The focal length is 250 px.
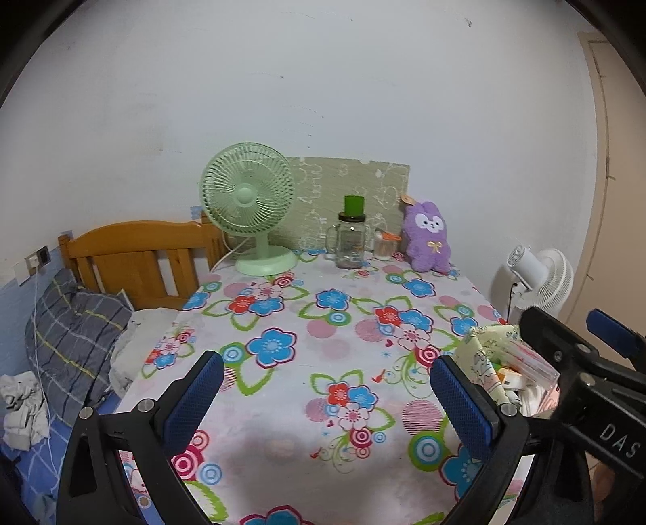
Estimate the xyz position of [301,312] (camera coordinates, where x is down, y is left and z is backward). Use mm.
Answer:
(58, 46, -482)

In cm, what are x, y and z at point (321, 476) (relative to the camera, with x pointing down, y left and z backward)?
(20.9, 0.5, -20.9)

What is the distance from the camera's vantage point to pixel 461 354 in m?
0.287

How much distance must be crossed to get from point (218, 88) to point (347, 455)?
0.901 metres

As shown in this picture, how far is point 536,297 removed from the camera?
632 millimetres

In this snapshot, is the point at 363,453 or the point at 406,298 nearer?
the point at 363,453

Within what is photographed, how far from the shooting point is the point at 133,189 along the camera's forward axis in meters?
0.641

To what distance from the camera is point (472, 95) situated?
52.8 cm

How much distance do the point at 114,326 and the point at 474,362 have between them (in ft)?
3.291

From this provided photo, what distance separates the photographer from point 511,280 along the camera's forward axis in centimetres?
85.1

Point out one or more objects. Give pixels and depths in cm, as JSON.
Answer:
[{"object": "small jar", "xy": [384, 244], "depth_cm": 69.2}, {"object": "flowered table", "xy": [306, 363], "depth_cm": 36.4}, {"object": "wooden bed headboard", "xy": [133, 258], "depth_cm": 73.3}, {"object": "purple plush bunny", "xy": [427, 238], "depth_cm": 64.2}, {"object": "green desk fan", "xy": [252, 210], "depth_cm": 49.8}, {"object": "green lid", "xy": [354, 206], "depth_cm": 59.6}]

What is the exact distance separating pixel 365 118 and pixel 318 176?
8.97 inches

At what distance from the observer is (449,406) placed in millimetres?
86

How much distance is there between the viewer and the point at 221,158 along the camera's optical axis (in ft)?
1.447

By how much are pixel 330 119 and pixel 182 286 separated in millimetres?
747

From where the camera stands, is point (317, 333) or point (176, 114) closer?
point (317, 333)

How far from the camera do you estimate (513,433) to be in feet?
0.160

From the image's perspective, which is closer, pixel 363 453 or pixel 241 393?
pixel 363 453
